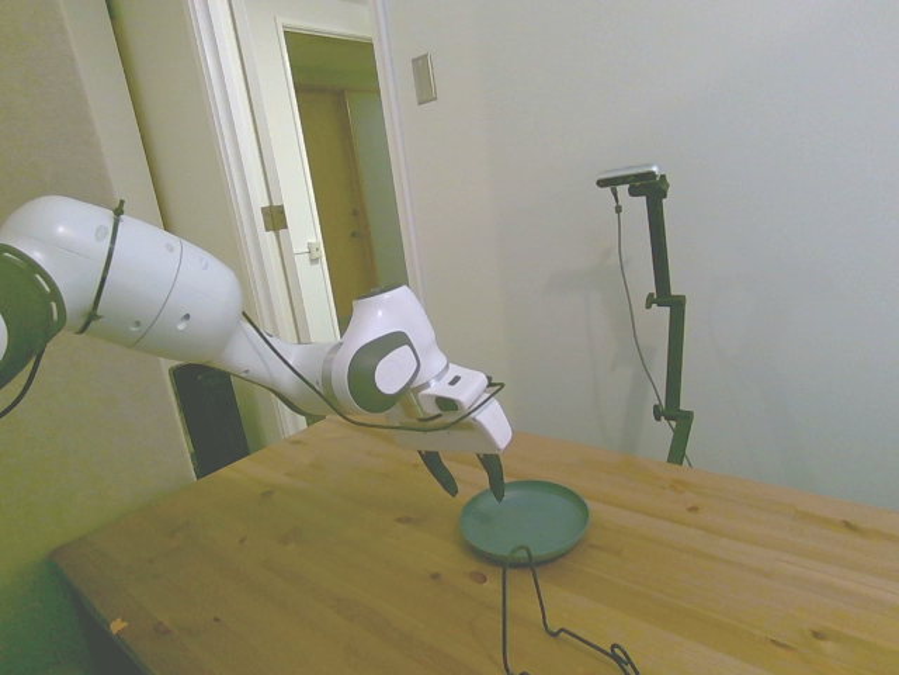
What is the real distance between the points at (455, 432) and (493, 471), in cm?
8.2
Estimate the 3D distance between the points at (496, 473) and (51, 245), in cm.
58.3
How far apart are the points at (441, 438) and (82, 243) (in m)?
0.498
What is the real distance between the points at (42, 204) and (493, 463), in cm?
58.5
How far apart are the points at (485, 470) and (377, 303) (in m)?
0.285
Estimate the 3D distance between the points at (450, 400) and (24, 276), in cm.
45.7
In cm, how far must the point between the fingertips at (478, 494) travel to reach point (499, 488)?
5.4
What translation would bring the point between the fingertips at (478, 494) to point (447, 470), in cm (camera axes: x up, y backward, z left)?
3.3, -1.2, 4.7
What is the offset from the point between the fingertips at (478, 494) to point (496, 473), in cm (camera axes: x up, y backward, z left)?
4.4, 5.1, -2.3
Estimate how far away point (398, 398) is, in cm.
66.1
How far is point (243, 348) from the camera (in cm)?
63.6
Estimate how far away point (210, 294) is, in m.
0.491
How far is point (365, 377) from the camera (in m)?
0.630
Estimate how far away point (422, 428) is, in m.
0.795
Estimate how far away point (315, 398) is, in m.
0.678
